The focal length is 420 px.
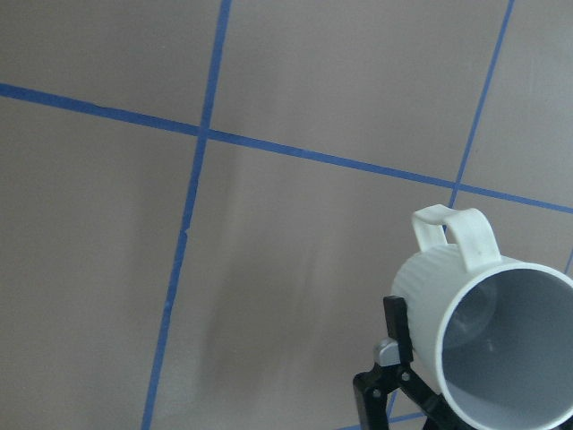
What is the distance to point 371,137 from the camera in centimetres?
51.5

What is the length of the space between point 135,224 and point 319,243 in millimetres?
220

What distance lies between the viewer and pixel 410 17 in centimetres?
49.8

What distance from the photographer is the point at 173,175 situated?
41.0 centimetres

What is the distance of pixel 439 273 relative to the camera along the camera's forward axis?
23.3cm

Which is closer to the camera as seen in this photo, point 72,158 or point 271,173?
point 72,158

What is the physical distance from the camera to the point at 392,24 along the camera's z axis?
48.8 cm

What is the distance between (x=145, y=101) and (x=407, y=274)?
10.91 inches

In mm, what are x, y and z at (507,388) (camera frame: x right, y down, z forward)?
(133, 103, 250)

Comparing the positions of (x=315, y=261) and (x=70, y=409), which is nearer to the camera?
(x=70, y=409)

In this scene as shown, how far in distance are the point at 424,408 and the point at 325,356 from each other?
1.136 ft

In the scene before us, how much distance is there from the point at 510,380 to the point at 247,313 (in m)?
0.302

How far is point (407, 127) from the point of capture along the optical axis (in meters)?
0.540

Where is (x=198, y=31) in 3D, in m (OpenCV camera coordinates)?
(-0.083, -0.173, 0.388)

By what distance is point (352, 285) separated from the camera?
563 mm

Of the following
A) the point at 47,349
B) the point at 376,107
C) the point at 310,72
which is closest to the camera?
the point at 47,349

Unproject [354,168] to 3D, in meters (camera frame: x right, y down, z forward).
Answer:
(0.084, -0.060, 0.516)

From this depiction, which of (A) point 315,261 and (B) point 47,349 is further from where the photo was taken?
(A) point 315,261

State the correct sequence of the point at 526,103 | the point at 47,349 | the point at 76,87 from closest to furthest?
1. the point at 76,87
2. the point at 47,349
3. the point at 526,103

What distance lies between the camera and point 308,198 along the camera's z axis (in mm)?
493

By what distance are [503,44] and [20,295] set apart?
0.665 m

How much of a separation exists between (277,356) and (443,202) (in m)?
0.323

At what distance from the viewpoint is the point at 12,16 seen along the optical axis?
0.320 m
